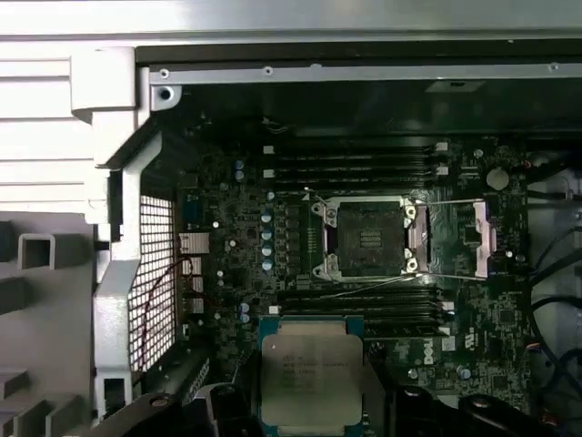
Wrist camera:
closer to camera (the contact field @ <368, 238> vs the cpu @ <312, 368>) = cpu
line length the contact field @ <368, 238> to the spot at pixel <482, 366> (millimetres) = 154
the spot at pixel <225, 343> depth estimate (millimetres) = 320
